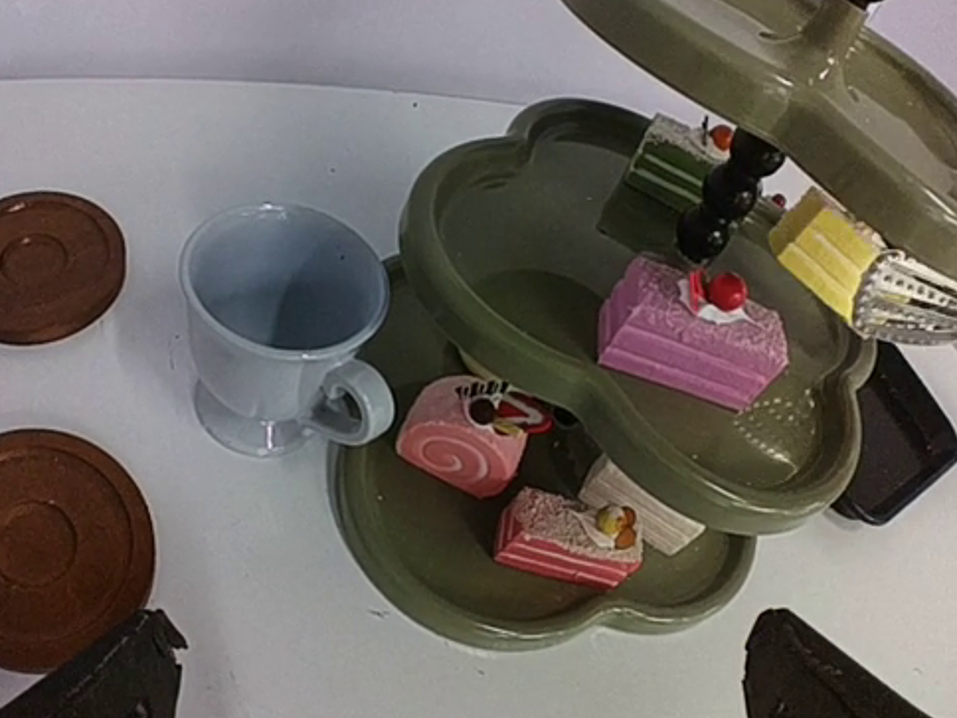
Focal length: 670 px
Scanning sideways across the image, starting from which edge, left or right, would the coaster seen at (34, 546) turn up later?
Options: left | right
right
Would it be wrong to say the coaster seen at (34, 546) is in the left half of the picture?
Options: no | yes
no
